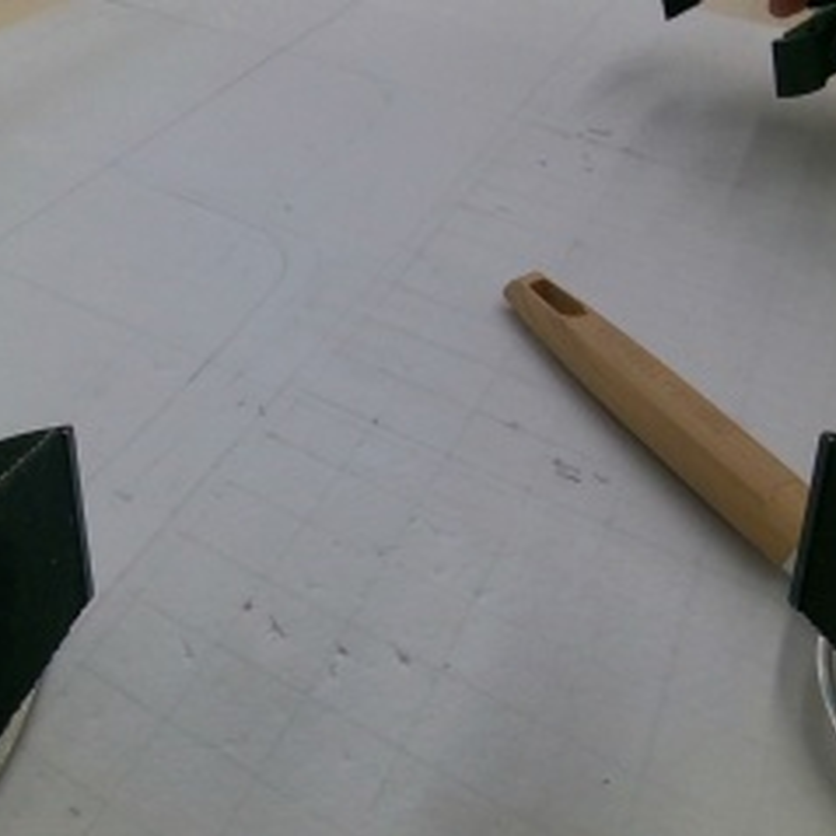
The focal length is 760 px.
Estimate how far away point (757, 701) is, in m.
0.17
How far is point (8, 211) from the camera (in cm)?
28.4
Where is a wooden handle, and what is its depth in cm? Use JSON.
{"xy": [746, 484], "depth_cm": 18.9}
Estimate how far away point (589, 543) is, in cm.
19.5
